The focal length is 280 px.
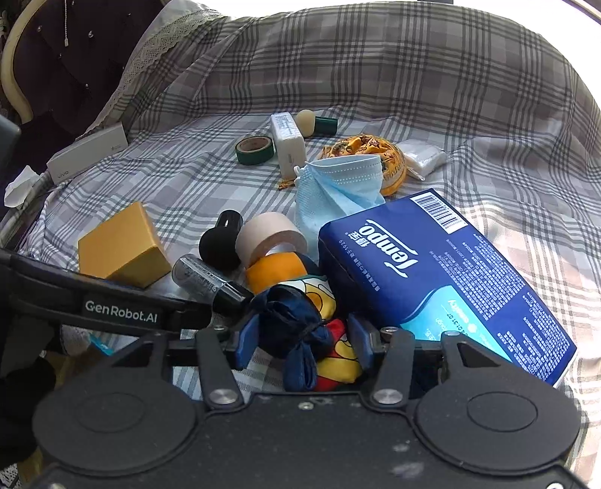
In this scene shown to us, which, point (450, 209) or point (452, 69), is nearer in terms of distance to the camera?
point (450, 209)

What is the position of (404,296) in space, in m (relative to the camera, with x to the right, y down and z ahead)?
(0.048, 0.024, 0.135)

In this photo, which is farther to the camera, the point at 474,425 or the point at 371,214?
the point at 371,214

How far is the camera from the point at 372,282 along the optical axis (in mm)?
143

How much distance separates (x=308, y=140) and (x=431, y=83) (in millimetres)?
208

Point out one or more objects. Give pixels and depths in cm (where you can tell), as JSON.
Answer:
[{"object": "white phone box", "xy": [88, 152], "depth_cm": 40.4}, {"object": "green handle", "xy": [316, 122], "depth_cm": 35.5}, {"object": "blue Tempo tissue pack", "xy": [443, 278], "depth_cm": 13.8}, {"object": "orange patterned pouch", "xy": [376, 154]}, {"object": "clear packet", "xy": [423, 156]}, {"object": "blue face mask", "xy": [334, 188], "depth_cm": 21.7}]

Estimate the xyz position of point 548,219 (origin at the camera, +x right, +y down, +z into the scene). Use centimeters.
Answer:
(27.0, -3.3, 22.9)

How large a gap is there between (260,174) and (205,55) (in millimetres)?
296

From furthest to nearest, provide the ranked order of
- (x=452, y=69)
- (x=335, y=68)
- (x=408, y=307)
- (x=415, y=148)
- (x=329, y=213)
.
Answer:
1. (x=335, y=68)
2. (x=452, y=69)
3. (x=415, y=148)
4. (x=329, y=213)
5. (x=408, y=307)

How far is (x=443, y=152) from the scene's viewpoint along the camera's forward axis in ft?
0.938

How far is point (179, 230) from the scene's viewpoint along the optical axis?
0.264 metres

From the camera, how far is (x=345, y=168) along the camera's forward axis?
212 mm

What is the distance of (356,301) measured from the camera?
0.151 metres

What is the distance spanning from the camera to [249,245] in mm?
189

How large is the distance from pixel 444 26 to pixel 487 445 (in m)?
0.473

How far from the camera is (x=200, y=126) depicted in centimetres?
43.8

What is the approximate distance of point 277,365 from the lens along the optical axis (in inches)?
6.89

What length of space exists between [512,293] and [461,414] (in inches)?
4.54
